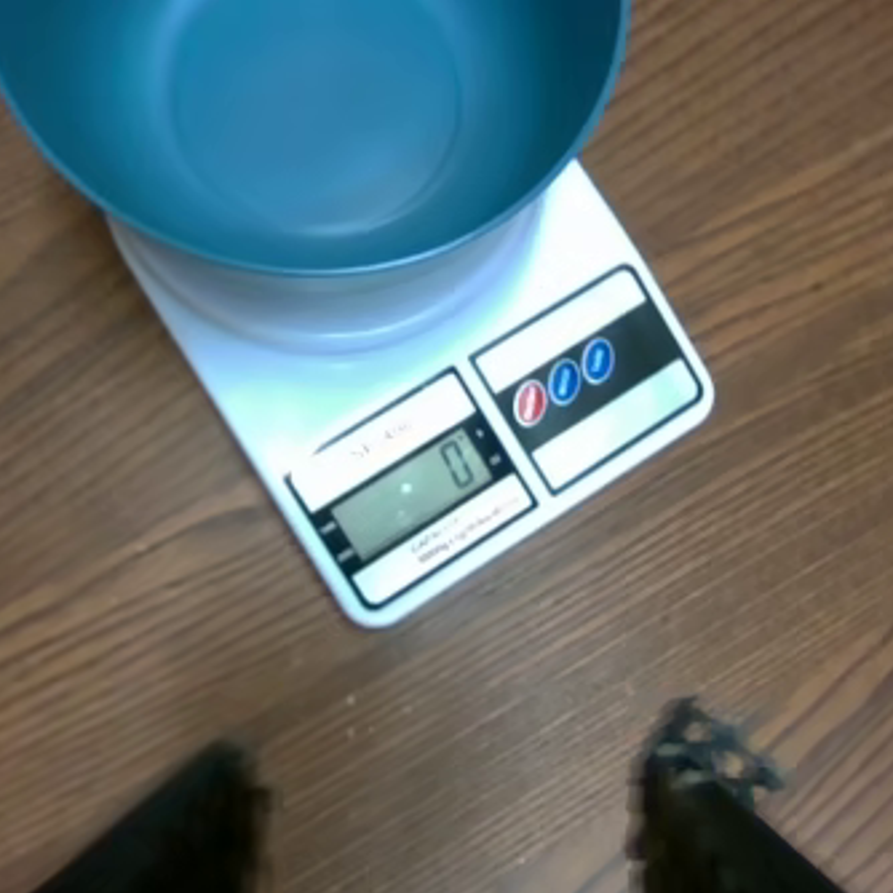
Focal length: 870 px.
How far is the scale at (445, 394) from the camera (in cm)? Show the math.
Actual size ≈ 15.0 cm
Edges: (235, 434), (607, 206)
Size in the image = √((607 - 235)² + (434 - 206)²) = 436 px
Distance = focal length · actual size / size in the image = 870 · 15.0 / 436 = 29.9 cm
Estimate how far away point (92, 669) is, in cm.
28.7
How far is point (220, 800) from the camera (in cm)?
8.2
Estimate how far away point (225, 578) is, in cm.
29.6
